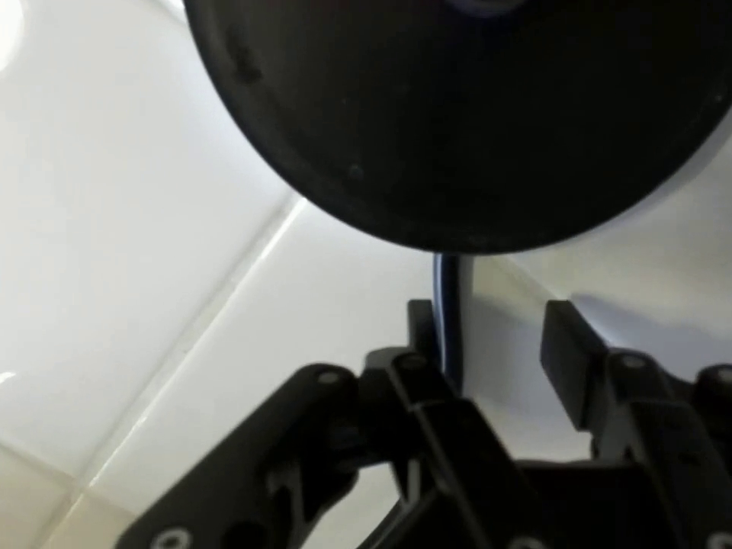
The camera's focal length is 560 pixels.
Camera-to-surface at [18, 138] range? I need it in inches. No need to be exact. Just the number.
7

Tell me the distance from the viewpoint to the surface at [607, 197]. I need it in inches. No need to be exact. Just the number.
6

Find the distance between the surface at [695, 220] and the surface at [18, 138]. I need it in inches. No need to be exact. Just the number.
8

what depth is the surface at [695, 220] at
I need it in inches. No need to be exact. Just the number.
7

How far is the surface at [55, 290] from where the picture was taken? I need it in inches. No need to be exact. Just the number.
7

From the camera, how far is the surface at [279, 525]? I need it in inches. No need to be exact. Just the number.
3

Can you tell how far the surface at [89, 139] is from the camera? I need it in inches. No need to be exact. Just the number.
7

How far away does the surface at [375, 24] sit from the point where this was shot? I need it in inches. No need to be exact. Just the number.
6

